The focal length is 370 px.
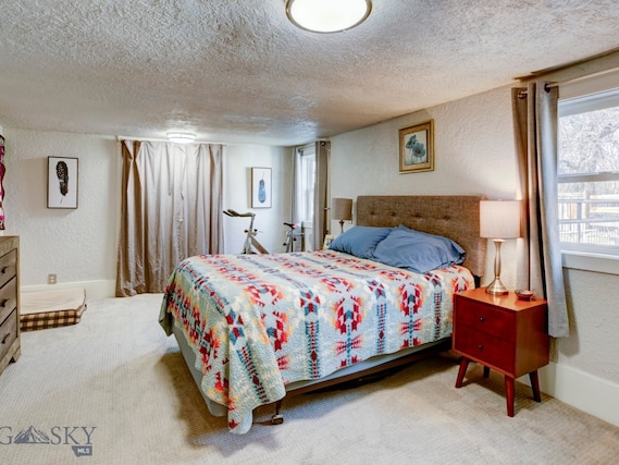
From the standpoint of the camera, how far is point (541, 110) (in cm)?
234

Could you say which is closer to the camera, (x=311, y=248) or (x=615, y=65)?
(x=615, y=65)

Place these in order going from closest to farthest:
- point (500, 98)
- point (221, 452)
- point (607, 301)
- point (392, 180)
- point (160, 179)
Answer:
point (221, 452), point (607, 301), point (500, 98), point (392, 180), point (160, 179)

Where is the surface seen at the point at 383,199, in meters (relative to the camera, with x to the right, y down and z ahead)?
(0.78, -0.34, 3.88)

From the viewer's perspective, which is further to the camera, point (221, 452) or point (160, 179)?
point (160, 179)

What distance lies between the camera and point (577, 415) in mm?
2201

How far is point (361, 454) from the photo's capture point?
1830 millimetres

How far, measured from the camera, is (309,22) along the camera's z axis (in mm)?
1652

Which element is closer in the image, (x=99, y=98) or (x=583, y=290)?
(x=583, y=290)

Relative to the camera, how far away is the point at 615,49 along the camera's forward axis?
208cm

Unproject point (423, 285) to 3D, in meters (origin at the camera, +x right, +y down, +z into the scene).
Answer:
(0.79, 0.37, 2.55)

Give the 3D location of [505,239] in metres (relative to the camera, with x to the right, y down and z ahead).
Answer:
(1.32, 0.04, 2.47)

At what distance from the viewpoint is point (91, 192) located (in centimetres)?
479

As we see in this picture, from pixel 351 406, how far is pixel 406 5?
2.17 metres

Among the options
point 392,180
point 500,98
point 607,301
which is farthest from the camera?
point 392,180

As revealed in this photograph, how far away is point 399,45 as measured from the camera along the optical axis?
6.60 ft

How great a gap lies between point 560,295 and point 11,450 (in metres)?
3.15

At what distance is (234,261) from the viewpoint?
119 inches

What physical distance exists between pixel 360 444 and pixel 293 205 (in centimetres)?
424

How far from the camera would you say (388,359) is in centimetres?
248

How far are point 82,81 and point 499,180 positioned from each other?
3130 mm

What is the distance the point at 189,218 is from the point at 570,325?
14.8 feet

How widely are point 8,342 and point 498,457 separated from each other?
126 inches
